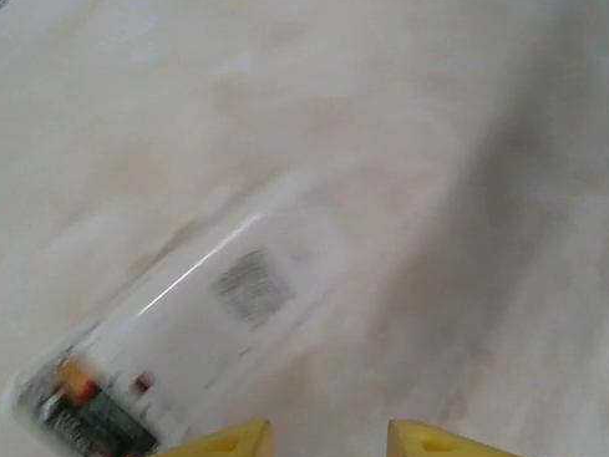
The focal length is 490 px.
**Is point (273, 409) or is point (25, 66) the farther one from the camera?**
point (273, 409)

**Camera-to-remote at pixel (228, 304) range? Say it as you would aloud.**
one hundred seventy-three millimetres

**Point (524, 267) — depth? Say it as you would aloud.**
two hundred ninety-nine millimetres

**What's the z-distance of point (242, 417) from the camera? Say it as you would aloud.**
one hundred ninety-eight millimetres

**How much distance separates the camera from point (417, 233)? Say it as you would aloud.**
two hundred forty-seven millimetres

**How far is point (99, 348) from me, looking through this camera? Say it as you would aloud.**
one hundred fifty-four millimetres

